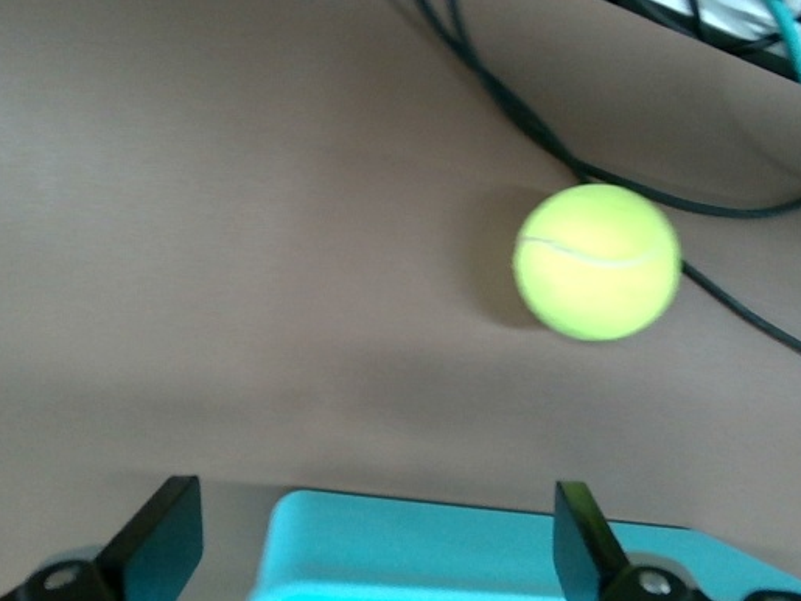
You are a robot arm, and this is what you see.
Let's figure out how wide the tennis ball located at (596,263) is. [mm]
Looks like 67 mm.
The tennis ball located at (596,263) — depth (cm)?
Depth: 23.3 cm.
